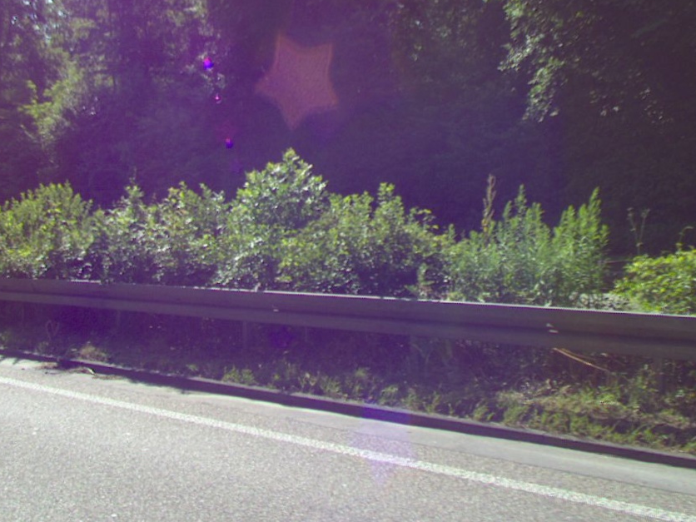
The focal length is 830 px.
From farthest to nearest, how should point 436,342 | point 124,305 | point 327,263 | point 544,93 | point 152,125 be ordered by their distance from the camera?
point 152,125, point 544,93, point 124,305, point 327,263, point 436,342

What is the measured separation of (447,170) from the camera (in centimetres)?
2599

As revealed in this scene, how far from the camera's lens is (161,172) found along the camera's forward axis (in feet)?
109

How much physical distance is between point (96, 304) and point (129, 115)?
2718 centimetres

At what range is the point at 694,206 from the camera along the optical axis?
896 inches

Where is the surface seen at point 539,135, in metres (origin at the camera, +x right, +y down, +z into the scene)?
(5.45, -3.57, 24.88)

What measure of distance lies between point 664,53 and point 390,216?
1866cm

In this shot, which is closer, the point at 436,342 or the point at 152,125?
the point at 436,342

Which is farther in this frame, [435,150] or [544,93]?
[435,150]

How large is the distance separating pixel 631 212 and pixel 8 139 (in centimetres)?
3020

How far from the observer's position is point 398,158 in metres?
27.4

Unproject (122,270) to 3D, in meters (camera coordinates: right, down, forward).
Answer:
(-2.55, 0.11, 9.18)

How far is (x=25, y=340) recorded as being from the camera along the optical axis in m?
9.80

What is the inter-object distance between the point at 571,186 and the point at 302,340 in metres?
18.7

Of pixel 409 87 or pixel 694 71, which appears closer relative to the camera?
pixel 694 71

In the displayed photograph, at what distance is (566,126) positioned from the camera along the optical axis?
2653cm

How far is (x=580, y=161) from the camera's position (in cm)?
2513

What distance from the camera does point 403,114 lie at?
27.5 meters

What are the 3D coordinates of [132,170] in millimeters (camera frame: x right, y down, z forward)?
(-9026, -3681, 33841)

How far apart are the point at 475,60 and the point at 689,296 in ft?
94.0

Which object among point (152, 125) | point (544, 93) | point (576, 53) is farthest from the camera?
point (152, 125)

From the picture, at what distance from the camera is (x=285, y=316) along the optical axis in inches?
306

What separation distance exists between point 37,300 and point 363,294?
442 cm
